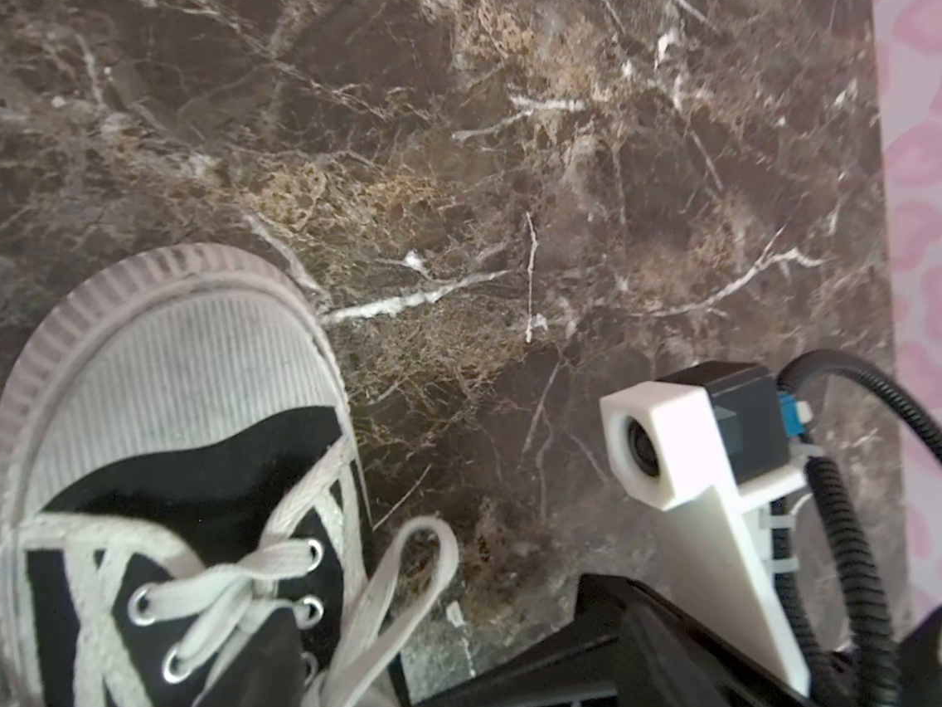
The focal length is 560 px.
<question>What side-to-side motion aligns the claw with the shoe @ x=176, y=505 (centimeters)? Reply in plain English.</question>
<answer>In the left-right direction, the shoe @ x=176, y=505 is displaced from the claw by 6.9 cm to the left.</answer>
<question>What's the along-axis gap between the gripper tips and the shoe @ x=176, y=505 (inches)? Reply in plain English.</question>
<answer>Measured along the approach axis, the fingertips are short of the shoe @ x=176, y=505 by 1.8 in.</answer>
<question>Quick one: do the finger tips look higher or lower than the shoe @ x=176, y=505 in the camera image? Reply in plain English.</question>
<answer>The finger tips are lower in the camera image.</answer>
